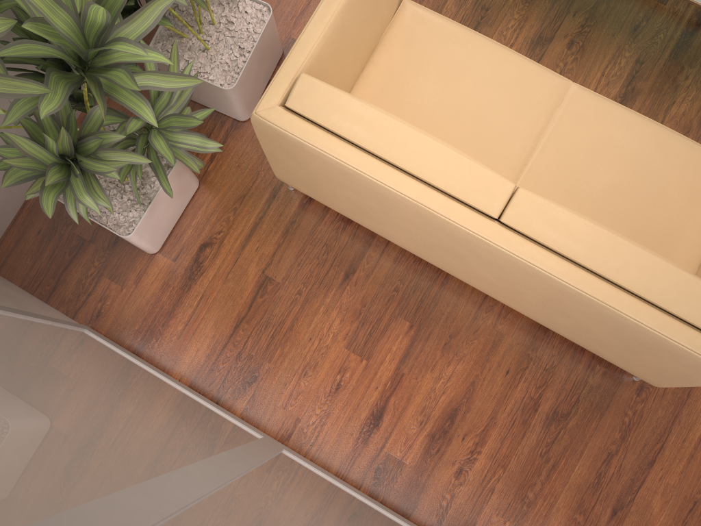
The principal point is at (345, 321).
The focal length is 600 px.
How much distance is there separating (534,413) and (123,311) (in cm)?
190

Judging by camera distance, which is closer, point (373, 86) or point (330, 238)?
point (373, 86)

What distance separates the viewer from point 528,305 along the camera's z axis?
2.32m

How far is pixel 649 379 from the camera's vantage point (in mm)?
2359

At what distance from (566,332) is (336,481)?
3.64ft

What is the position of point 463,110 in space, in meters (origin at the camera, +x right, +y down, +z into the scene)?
(0.46, -0.83, 2.37)

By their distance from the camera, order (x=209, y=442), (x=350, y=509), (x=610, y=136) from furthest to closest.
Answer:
(x=610, y=136)
(x=350, y=509)
(x=209, y=442)

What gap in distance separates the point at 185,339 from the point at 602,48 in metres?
2.35

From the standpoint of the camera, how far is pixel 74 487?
3.46 feet

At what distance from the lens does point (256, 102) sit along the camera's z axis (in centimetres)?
284

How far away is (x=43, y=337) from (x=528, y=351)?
193cm

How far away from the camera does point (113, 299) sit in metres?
2.79

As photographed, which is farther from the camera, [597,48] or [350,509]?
[597,48]

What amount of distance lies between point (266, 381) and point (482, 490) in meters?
1.06

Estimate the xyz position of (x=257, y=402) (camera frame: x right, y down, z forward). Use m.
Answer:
(-0.40, 0.36, 2.70)

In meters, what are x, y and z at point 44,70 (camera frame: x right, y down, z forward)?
(-1.05, -0.87, 2.10)

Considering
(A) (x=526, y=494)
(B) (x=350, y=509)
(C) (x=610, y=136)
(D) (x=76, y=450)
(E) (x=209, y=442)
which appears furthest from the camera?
(A) (x=526, y=494)

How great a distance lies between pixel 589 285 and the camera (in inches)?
74.3

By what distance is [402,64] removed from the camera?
2409 mm

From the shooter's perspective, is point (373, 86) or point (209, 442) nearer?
point (209, 442)

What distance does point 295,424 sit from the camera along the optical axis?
2.68 meters

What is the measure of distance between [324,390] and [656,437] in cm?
144

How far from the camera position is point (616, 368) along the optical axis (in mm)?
2632
